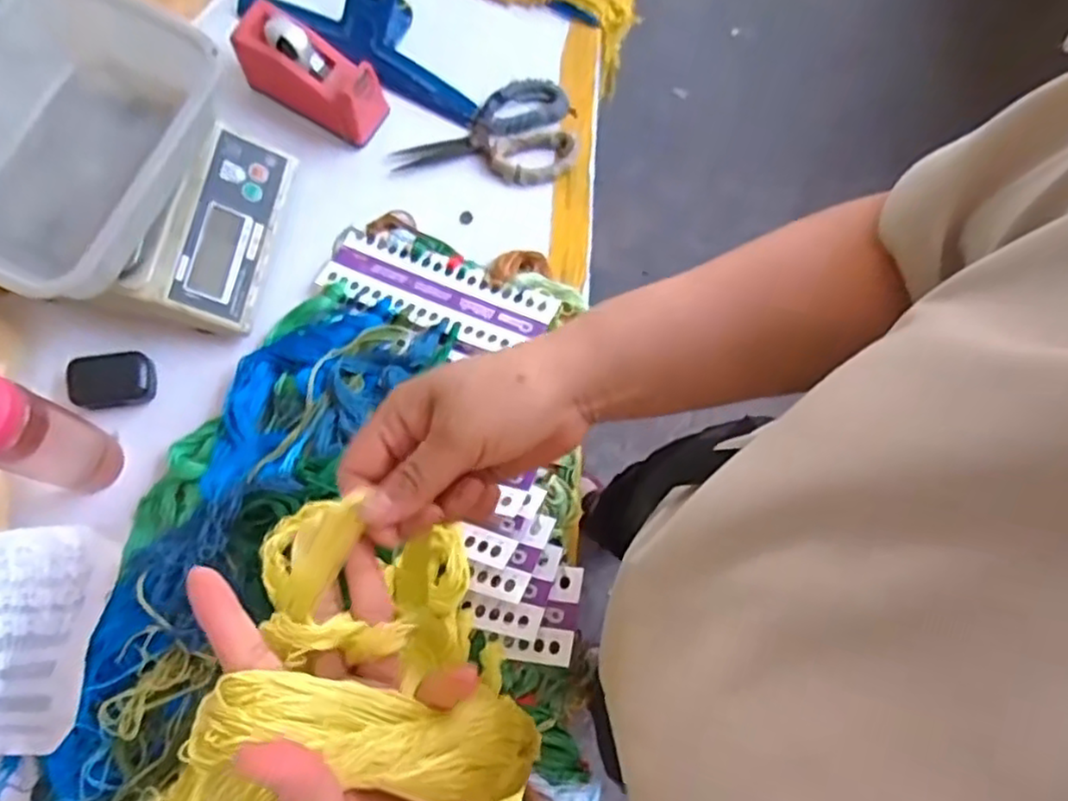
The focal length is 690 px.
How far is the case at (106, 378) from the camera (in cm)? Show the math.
Opposite edges: (65, 387), (156, 375)
Physical span ≈ 9.0 cm
Span in the image = sqrt((156 - 65)^2 + (387 - 375)^2) = 92 px
Distance = focal length * physical span / span in the image = 690 * 9.0 / 92 = 67.5 cm
